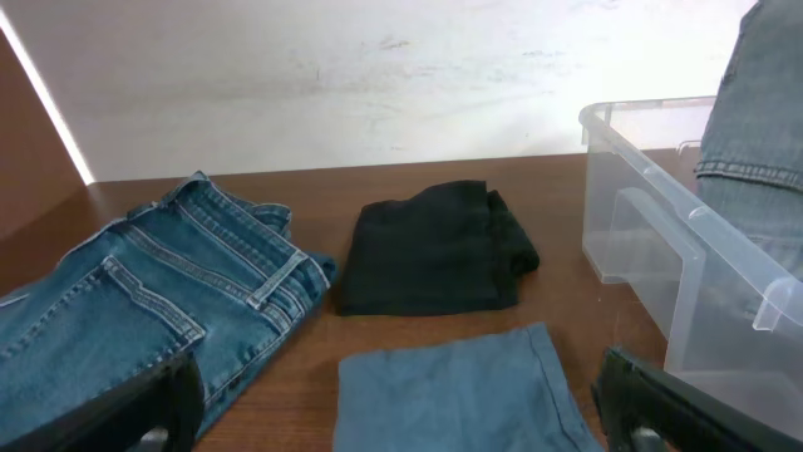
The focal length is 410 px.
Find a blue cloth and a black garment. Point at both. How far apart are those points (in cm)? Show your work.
Blue cloth: at (472, 394), depth ≈ 23.7 cm
Black garment: at (442, 252), depth ≈ 39.4 cm
Offset across the image ≈ 7.3 cm
Depth offset = 39.4 − 23.7 = 15.7 cm
Straight-line distance = √(offset across the image² + depth offset²) = √(7.3² + 15.7²) = 17.3 cm
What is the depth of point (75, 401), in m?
0.262
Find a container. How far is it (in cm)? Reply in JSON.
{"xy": [720, 296], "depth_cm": 21.5}
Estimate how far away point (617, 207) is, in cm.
33.5
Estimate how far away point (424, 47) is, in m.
0.543
